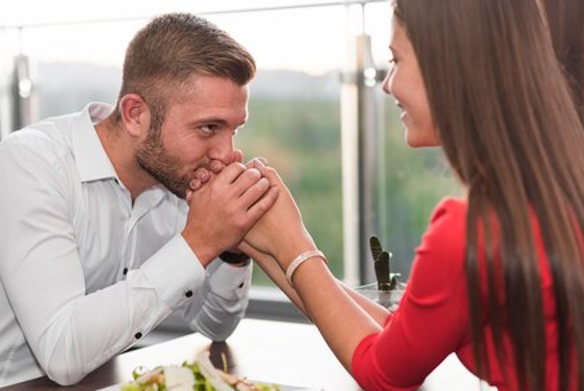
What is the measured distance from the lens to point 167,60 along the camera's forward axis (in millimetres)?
1959

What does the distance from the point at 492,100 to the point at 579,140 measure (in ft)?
0.43

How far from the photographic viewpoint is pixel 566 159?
1.27 m

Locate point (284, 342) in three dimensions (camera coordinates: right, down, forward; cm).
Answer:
(-1, 27, 189)

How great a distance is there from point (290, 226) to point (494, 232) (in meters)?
0.59

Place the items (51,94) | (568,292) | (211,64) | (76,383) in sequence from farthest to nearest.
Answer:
(51,94), (211,64), (76,383), (568,292)

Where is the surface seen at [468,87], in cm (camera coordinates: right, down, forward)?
(22, -13, 128)

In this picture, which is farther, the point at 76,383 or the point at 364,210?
the point at 364,210

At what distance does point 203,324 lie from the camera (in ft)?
6.42

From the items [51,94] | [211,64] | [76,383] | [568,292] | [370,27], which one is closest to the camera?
[568,292]

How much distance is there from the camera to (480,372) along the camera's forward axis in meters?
1.32

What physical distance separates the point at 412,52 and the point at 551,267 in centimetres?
35

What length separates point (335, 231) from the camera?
3.49m

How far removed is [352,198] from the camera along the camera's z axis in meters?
3.43

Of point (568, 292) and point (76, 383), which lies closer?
point (568, 292)

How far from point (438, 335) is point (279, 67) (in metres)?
2.31

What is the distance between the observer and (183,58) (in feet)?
6.38

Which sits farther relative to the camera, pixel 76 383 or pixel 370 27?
pixel 370 27

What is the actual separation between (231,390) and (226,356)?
435 millimetres

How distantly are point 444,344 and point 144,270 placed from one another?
578 millimetres

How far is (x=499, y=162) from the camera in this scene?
125 centimetres

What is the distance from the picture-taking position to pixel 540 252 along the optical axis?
1.23 m

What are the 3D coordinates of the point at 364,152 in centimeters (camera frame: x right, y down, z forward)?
(24, -14, 340)
